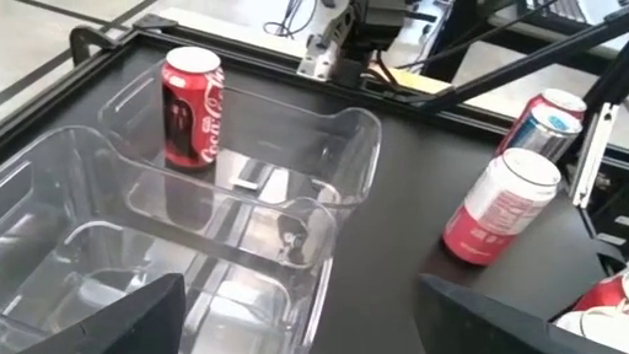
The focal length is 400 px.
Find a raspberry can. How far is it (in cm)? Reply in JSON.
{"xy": [514, 189], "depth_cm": 37.2}
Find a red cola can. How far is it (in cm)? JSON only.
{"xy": [192, 73], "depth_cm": 40.1}
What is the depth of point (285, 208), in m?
0.333
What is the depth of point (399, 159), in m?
0.562
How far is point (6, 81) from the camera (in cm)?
201.1
